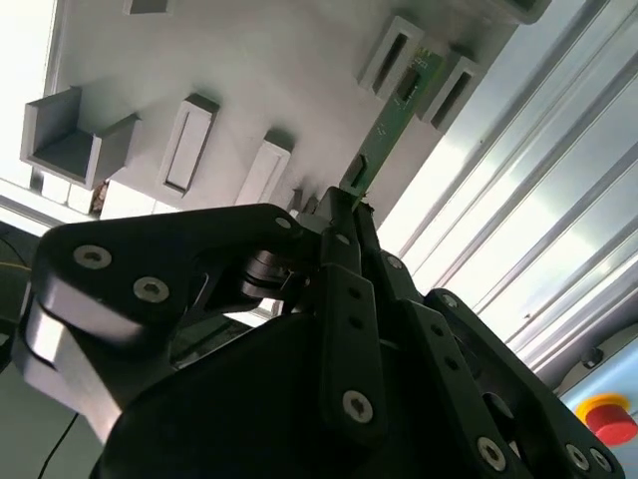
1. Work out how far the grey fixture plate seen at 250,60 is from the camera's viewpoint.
20.7 cm
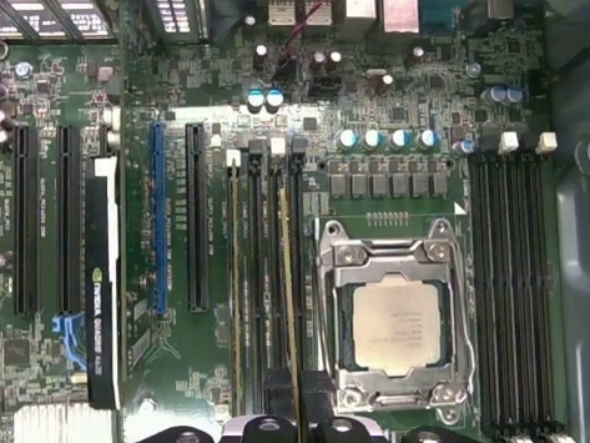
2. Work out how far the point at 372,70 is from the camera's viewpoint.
25.2 cm
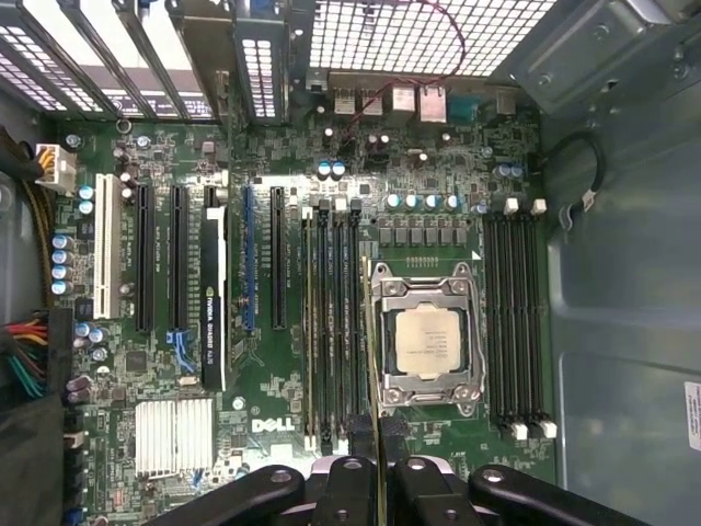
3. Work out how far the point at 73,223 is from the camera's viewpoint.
26.2 cm
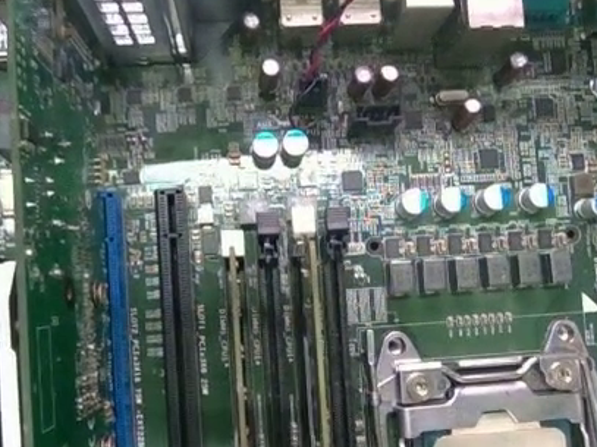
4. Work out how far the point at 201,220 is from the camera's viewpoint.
18.1 cm
